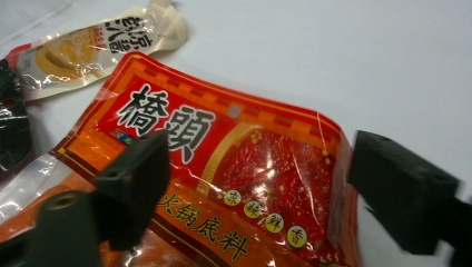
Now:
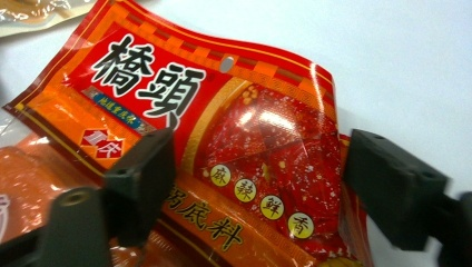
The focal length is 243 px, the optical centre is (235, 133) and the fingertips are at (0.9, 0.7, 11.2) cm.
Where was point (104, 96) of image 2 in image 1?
[128, 136]
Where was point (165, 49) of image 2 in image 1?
[177, 94]
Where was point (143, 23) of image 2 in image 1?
[158, 74]
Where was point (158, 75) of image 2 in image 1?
[172, 115]
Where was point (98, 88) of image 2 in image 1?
[123, 130]
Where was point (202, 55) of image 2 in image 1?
[210, 99]
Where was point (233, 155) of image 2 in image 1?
[244, 182]
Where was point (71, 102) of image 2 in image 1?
[102, 144]
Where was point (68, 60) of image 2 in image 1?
[98, 109]
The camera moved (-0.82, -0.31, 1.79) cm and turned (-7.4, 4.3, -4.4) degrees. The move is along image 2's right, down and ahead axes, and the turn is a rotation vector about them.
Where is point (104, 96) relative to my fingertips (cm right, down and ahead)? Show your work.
Match in image 1: (128, 136)
Lens distortion: small
With the camera's turn undone = (128, 136) rotated by (7.4, -4.3, 4.4) degrees = (106, 95)
Parallax in x = 106 - 104 = 2 px, too small to triangulate
Estimated depth ≈ 12.2 cm
Right of the camera = (x - centre x) × depth / focal length = (104 - 235) × 12.2 / 243 = -6.6 cm
Down from the camera = (y - centre y) × depth / focal length = (96 - 133) × 12.2 / 243 = -1.9 cm
From the fingertips = (right, down, depth) - fingertips = (-6.6, -1.9, 12.2) - (0.9, 0.7, 11.2) = (-7.5, -2.6, 1.0) cm
Is that point where the fingertips would close? no
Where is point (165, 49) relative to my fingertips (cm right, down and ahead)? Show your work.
Match in image 1: (177, 94)
Lens distortion: small
With the camera's turn undone = (177, 94) rotated by (7.4, -4.3, 4.4) degrees = (160, 54)
Parallax in x = 160 - 165 = -5 px, too small to triangulate
Estimated depth ≈ 12.8 cm
Right of the camera = (x - centre x) × depth / focal length = (165 - 235) × 12.8 / 243 = -3.7 cm
Down from the camera = (y - centre y) × depth / focal length = (49 - 133) × 12.8 / 243 = -4.4 cm
From the fingertips = (right, down, depth) - fingertips = (-3.7, -4.4, 12.8) - (0.9, 0.7, 11.2) = (-4.6, -5.1, 1.6) cm
Is that point where the fingertips would close? no
